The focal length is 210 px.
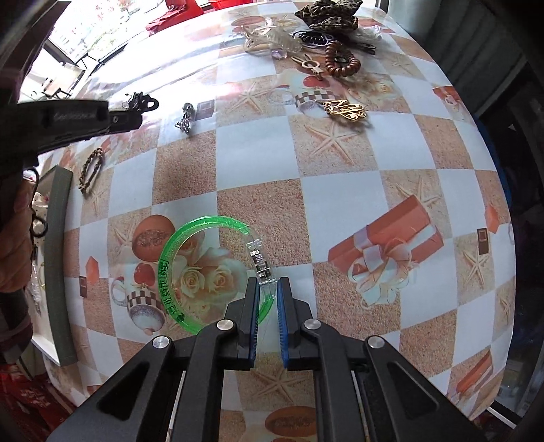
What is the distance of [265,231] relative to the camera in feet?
0.50

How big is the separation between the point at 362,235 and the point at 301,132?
0.10 meters

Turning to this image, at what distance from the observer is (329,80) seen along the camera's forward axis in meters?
0.17

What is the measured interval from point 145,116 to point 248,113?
13.5 cm

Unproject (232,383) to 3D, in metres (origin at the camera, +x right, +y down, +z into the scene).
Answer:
(-0.028, 0.123, 0.137)

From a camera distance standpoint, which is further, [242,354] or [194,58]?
[194,58]

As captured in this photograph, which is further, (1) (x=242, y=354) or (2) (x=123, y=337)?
(2) (x=123, y=337)

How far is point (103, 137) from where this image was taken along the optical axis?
20.4 centimetres

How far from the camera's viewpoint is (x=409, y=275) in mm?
131

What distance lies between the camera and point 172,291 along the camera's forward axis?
13.9 centimetres

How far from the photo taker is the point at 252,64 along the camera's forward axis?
0.600ft

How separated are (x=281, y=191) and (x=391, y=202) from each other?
8.8 centimetres

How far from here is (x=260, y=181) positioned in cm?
15.8

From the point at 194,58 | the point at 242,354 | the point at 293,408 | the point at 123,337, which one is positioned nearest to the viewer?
the point at 242,354

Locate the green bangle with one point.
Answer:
(190, 269)

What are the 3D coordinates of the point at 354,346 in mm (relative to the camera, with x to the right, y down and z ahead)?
(33, 43, 65)

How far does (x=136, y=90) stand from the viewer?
0.685 ft

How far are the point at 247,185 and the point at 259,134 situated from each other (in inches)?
1.91
